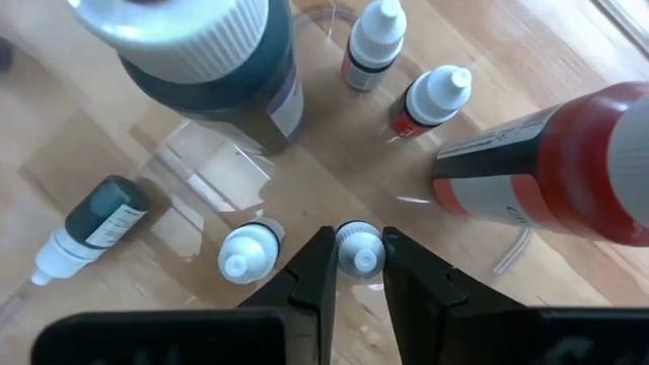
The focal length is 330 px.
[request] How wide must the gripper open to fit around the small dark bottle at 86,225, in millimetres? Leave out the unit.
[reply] 18
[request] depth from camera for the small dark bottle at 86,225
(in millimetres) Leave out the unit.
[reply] 121
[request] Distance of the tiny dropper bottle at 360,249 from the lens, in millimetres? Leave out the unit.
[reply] 97
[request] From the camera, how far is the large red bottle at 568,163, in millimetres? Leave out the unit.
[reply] 68
